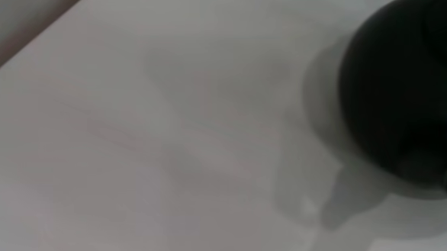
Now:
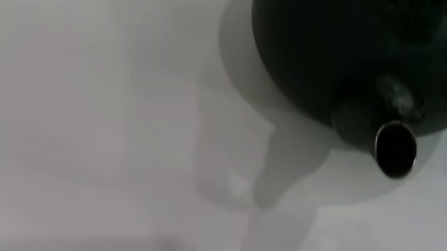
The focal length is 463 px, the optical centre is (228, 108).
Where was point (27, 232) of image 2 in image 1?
[140, 208]
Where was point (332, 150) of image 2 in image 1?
[391, 194]
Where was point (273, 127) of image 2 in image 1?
[342, 166]
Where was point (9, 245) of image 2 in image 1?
[125, 215]
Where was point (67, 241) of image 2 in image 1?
[170, 221]
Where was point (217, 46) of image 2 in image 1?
[301, 93]
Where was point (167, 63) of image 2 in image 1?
[260, 99]
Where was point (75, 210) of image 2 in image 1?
[178, 198]
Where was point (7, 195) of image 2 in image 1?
[127, 177]
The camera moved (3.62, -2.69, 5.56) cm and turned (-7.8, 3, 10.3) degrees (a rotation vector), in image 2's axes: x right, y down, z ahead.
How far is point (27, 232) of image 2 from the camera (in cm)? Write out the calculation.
Same point in image 1: (140, 208)
Lens distortion: small
Without the rotation = (140, 208) rotated by (7.8, -3, -10.3) degrees = (131, 161)
Shift in x = 131 - 27 = 104 px
Pixels from centre = 131 - 228 = -97 px
Depth = (focal length * move right - pixels from centre * move ahead) / shift = (463 * 3.62 - (-97) * 5.56) / 104 = (1676.06 - (-539.32)) / 104 = 2215.38 / 104 = 21.3 cm
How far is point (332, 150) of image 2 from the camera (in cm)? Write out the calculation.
Same point in image 1: (391, 194)
Lens distortion: small
Without the rotation = (391, 194) rotated by (7.8, -3, -10.3) degrees = (369, 102)
Shift in y = 102 - 150 = -48 px
Pixels from centre = 102 - 108 = -6 px
Depth = (focal length * move down - pixels from centre * move ahead) / shift = (463 * (-2.69) - (-6) * 5.56) / (-48) = (-1245.47 - (-33.36)) / (-48) = -1212.11 / (-48) = 25.3 cm
